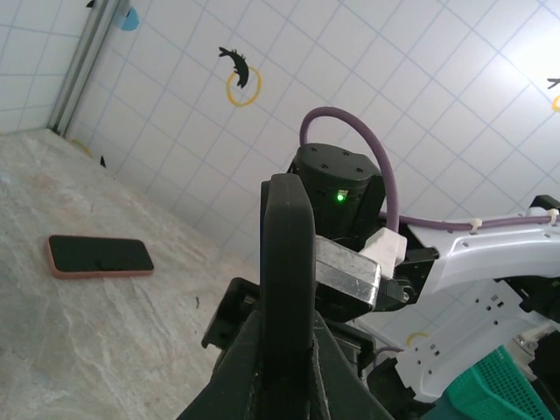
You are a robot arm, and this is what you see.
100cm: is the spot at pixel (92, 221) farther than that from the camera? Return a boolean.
False
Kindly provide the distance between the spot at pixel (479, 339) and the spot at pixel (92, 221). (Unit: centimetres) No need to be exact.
60cm.
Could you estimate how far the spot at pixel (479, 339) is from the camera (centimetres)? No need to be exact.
43cm.
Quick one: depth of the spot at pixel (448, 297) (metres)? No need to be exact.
0.79m.
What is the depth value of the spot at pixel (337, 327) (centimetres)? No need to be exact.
22cm.
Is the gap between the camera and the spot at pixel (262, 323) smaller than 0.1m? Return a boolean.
True
